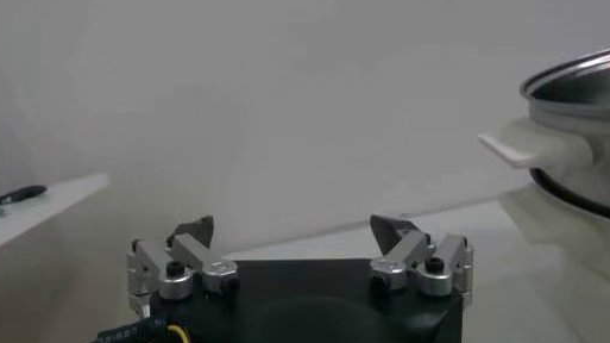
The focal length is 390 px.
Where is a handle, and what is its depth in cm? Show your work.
Pixel: (534, 145)
Edge pixels: (483, 143), (588, 143)
Size in the image = 588 - 483 = 105 px
Actual size ≈ 7.2 cm
Distance from the camera = focal length × actual size / size in the image = 390 × 7.2 / 105 = 26.7 cm
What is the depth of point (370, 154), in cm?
64.2
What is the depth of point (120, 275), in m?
0.766
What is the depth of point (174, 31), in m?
0.649
